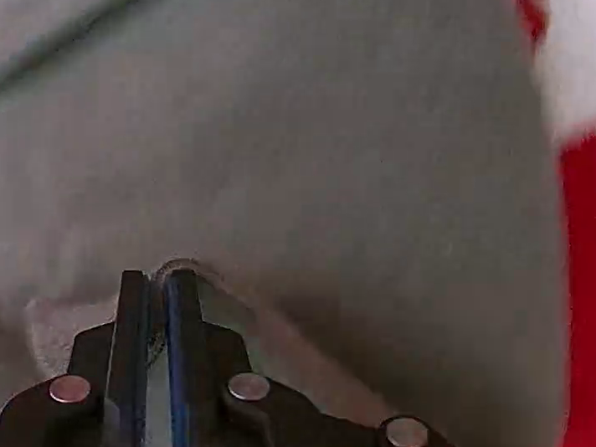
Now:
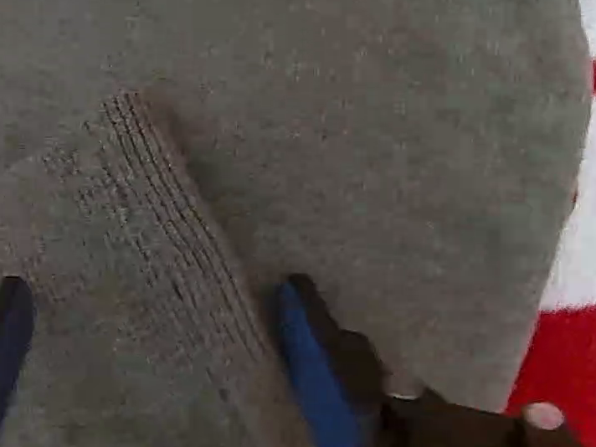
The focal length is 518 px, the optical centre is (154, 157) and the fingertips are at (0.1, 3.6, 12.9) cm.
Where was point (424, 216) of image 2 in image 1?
[404, 102]
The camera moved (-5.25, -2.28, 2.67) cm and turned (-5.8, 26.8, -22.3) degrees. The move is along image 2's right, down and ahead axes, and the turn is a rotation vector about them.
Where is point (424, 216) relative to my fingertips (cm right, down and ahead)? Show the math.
Match in image 1: (404, 102)
Lens distortion: large, but it mostly cancels out here
Corrected for the turn = (404, 102) rotated by (5.8, -26.8, 22.3) degrees = (162, 103)
Parallax in x = 162 - 424 = -262 px
Pixels from centre = 162 - 154 = 8 px
Depth = (focal length · move right - pixels from centre · move ahead) / parallax = (518 · (-5.25) - 8 · 2.67) / (-262) = (-2719.5 - 21.36) / (-262) = -2740.86 / (-262) = 10.5 cm
Right of the camera ≈ 6.1 cm
Down from the camera ≈ 1.3 cm
Offset = (right, down, depth) - fingertips = (6.1, 1.3, 10.5) - (0.1, 3.6, 12.9) = (6.0, -2.3, -2.4) cm
Between the fingers? no
